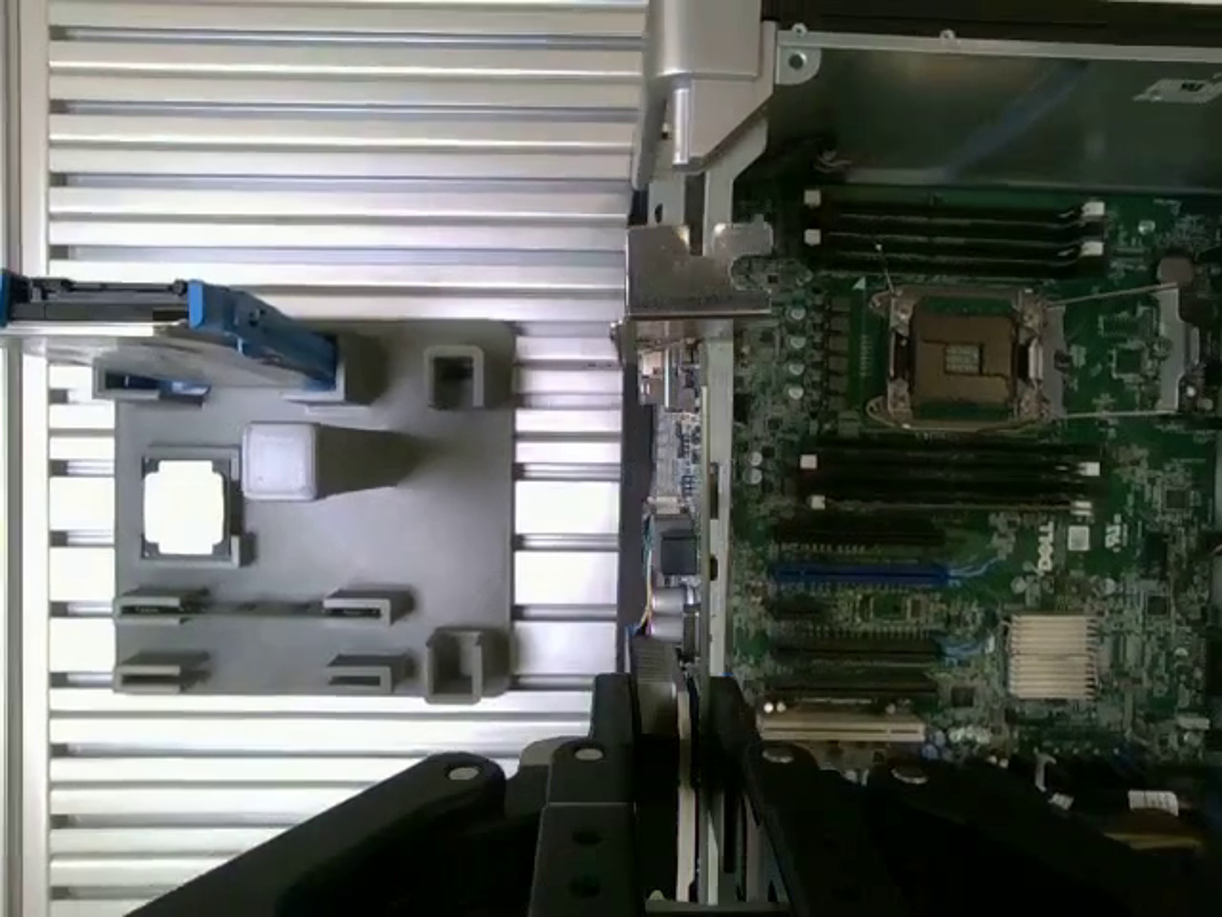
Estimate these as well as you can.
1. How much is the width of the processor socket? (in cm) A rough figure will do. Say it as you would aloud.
Eight centimetres
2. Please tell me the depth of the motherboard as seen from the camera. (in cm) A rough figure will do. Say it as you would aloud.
Forty centimetres
